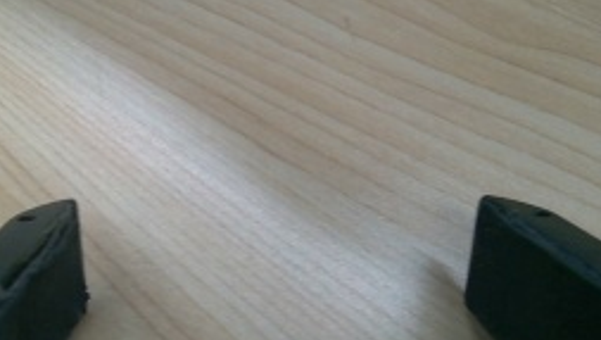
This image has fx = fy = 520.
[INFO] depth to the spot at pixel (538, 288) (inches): 3.0
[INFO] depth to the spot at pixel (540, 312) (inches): 3.0
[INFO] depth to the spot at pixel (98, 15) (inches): 5.4
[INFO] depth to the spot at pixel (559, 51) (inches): 5.8
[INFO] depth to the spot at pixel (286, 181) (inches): 4.6
